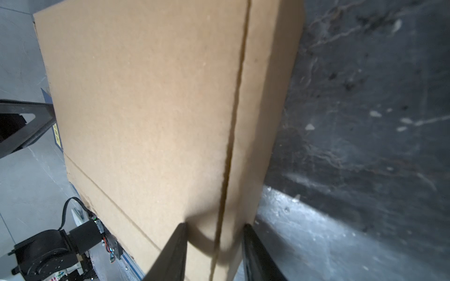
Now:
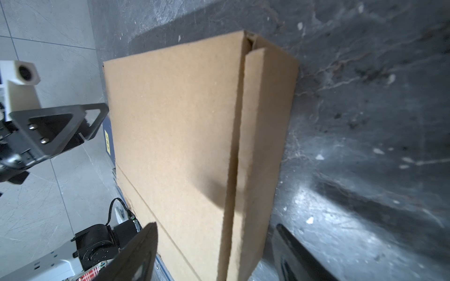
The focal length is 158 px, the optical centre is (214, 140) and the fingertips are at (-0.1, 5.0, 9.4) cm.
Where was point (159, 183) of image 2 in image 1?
[127, 172]
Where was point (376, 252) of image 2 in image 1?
[364, 224]
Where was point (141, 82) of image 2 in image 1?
[91, 35]
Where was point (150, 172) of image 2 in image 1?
[114, 160]
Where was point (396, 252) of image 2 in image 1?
[385, 221]
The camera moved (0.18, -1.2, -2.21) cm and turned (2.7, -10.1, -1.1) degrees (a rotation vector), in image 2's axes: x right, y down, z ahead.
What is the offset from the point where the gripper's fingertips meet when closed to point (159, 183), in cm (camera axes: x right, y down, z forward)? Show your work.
Same point in image 1: (127, 172)
Lens distortion: small
With the camera's turn undone = (127, 172) rotated by (-2.7, 10.1, 1.1) degrees = (159, 176)
Parallax in y = 176 - 183 = -7 px, too small to triangulate
Estimated depth ≈ 15.8 cm
Right of the camera ≈ -5.5 cm
Down from the camera ≈ 3.9 cm
From the fingertips = (right, down, depth) - fingertips = (-5.5, 3.9, 15.8) - (-0.1, 5.0, 9.4) = (-5.4, -1.1, 6.4) cm
Would closing now pinch that exact spot? no
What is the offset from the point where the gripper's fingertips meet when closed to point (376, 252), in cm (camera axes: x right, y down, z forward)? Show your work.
Same point in image 1: (364, 224)
Lens distortion: small
With the camera's turn undone = (364, 224) rotated by (-2.7, 10.1, 1.1) degrees = (433, 258)
Parallax in x = 433 - 376 = 57 px
Pixels from centre = 433 - 214 = 219 px
Depth = (focal length × move right - pixels from centre × move ahead) / parallax = (158 × 0.18 - 219 × (-2.21)) / 57 = (28.44 - (-483.99)) / 57 = 512.43 / 57 = 9.0 cm
Right of the camera ≈ 9.2 cm
Down from the camera ≈ 5.9 cm
From the fingertips = (right, down, depth) - fingertips = (9.2, 5.9, 9.0) - (-0.1, 5.0, 9.4) = (9.3, 0.9, -0.4) cm
Would closing now pinch that exact spot? no
